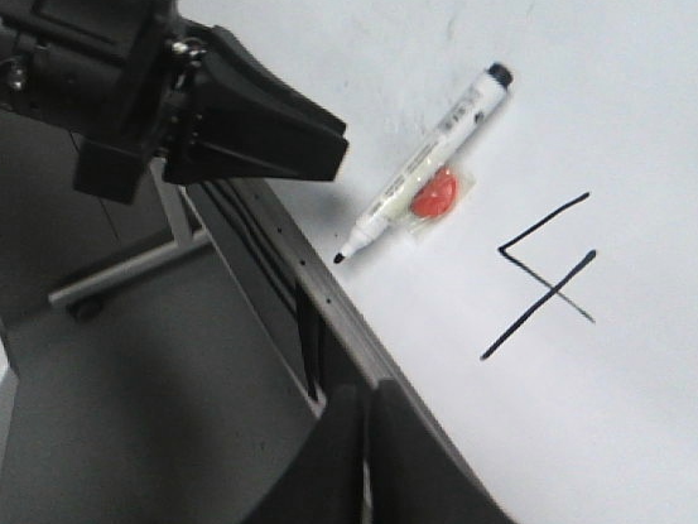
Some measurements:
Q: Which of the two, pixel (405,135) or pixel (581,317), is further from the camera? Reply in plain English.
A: Of pixel (405,135) and pixel (581,317), the more distant from the viewpoint is pixel (405,135).
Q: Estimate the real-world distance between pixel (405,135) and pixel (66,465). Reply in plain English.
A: The estimated distance from pixel (66,465) to pixel (405,135) is 1.196 meters.
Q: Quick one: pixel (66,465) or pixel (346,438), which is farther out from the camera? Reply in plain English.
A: Between pixel (346,438) and pixel (66,465), the greater distance from the camera belongs to pixel (66,465).
